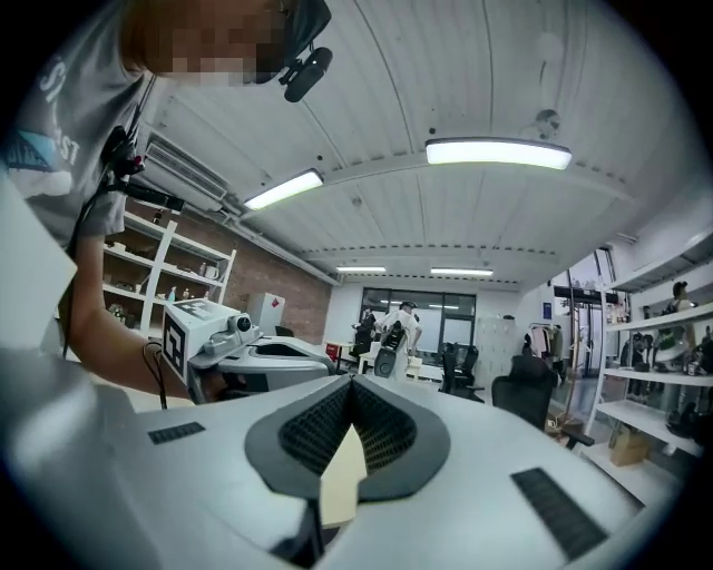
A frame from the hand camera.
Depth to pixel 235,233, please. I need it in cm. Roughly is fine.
~281 cm
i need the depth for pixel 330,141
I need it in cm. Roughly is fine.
~136 cm
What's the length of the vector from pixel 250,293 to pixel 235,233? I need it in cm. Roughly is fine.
~125 cm
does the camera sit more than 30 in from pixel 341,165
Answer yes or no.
yes
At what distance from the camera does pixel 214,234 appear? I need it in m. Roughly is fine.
~2.44 m
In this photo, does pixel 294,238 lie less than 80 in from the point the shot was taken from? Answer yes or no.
no
